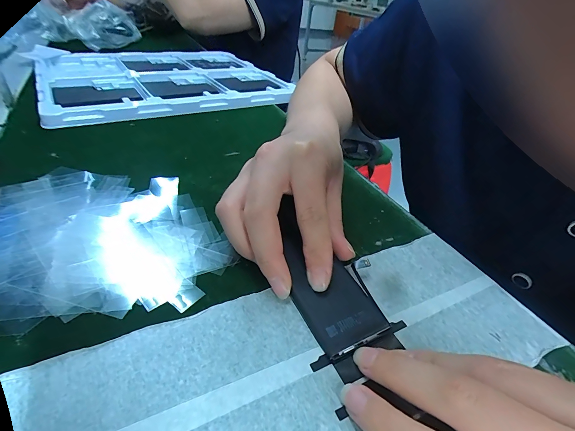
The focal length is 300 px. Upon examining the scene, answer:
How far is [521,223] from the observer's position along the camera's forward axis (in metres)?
0.205

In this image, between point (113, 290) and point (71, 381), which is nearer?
point (71, 381)

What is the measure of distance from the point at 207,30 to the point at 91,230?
1.922 feet

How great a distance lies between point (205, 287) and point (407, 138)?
206mm

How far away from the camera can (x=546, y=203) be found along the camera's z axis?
19.3 cm

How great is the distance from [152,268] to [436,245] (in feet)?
0.618

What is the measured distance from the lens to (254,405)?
124mm

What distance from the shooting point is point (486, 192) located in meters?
0.220

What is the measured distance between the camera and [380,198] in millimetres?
257

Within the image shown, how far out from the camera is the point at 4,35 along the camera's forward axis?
47.2 centimetres

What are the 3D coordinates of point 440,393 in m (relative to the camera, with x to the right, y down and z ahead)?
(0.053, 0.061, 0.104)

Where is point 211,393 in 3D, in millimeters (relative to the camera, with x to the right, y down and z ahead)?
(-32, 75, 126)

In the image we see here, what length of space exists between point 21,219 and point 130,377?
134 millimetres

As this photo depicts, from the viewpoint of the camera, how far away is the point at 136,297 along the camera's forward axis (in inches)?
6.16

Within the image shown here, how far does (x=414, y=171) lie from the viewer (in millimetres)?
271

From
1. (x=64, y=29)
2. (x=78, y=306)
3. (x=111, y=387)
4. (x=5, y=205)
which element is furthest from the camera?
(x=64, y=29)

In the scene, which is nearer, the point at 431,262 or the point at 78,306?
the point at 78,306

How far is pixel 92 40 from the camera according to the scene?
51.2 centimetres

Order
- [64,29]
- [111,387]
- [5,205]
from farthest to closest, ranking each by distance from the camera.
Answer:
[64,29]
[5,205]
[111,387]

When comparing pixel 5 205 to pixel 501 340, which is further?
pixel 5 205

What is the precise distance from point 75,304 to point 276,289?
9.9 cm

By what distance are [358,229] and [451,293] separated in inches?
2.81

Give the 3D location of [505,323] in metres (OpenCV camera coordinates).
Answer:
(0.121, 0.060, 0.167)
